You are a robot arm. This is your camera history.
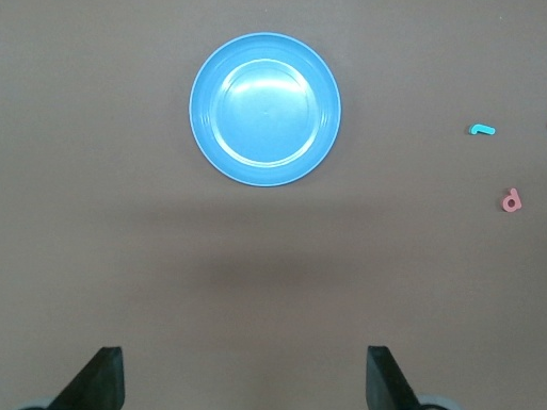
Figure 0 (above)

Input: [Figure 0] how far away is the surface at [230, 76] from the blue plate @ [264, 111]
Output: roughly 6.4 cm
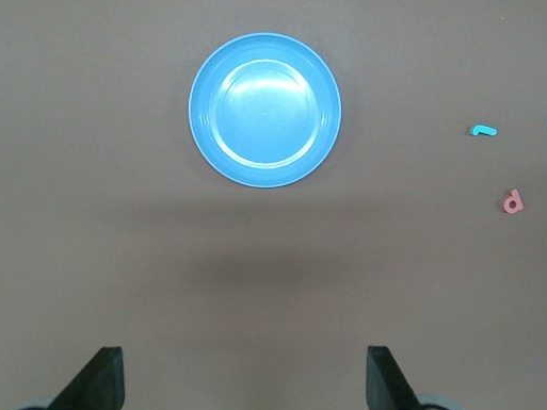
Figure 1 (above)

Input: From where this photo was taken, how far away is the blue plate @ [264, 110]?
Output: roughly 55.1 cm
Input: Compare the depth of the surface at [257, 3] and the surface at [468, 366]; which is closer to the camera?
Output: the surface at [257, 3]
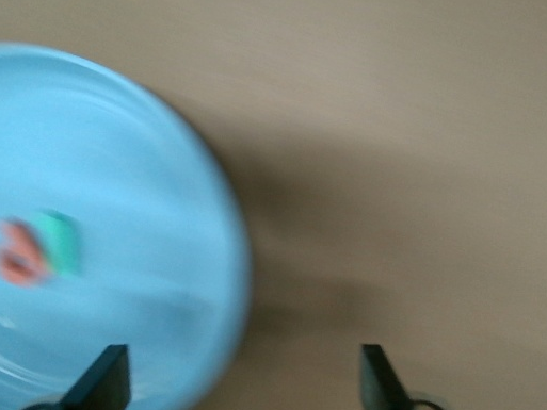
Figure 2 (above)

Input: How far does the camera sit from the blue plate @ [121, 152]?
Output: roughly 20.1 cm
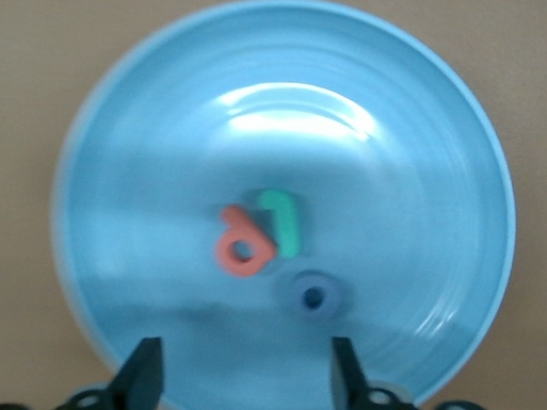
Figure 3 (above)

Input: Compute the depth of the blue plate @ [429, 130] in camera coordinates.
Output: roughly 17.9 cm
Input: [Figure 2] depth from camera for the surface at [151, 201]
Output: roughly 20.5 cm
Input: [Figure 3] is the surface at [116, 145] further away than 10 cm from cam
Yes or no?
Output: yes
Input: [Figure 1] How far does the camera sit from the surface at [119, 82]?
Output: roughly 54.5 cm
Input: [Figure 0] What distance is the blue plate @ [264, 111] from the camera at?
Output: roughly 55.5 cm
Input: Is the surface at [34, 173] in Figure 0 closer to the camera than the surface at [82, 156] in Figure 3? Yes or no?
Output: no
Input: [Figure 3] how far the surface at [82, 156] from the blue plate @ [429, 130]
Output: roughly 15.1 cm
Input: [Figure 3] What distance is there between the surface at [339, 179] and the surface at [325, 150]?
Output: roughly 1.5 cm
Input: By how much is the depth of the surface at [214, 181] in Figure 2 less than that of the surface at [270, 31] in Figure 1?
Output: 35.0 cm
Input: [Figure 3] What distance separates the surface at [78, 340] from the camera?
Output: roughly 21.6 cm
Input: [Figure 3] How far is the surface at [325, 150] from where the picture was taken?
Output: roughly 18.9 cm
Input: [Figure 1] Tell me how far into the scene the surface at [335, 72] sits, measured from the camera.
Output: roughly 54.9 cm
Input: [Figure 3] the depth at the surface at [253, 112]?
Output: roughly 18.7 cm
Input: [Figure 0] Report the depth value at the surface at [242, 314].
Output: roughly 61.2 cm
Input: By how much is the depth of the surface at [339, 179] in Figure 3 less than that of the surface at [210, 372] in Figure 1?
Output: 43.2 cm
